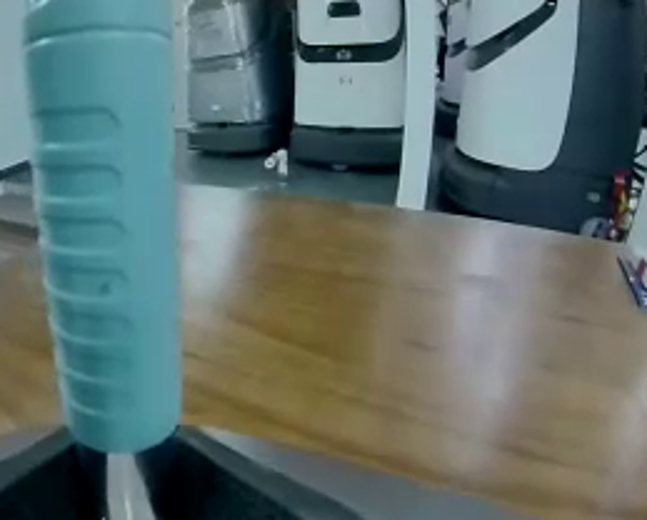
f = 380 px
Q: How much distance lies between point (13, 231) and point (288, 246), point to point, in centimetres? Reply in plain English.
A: I get 215.2 centimeters.
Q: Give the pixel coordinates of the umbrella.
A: I can't find the umbrella in this picture.
